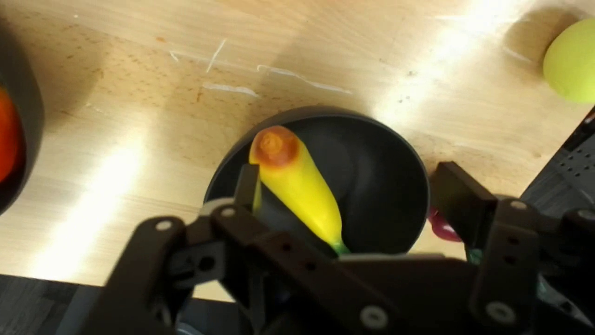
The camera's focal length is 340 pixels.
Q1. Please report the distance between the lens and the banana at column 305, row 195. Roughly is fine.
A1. Looks like 9 in.

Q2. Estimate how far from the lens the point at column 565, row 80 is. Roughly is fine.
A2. Maybe 10 in.

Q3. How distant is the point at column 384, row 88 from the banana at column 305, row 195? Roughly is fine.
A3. My estimate is 4 in.

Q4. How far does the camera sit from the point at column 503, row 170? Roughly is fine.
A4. Depth: 13 in.

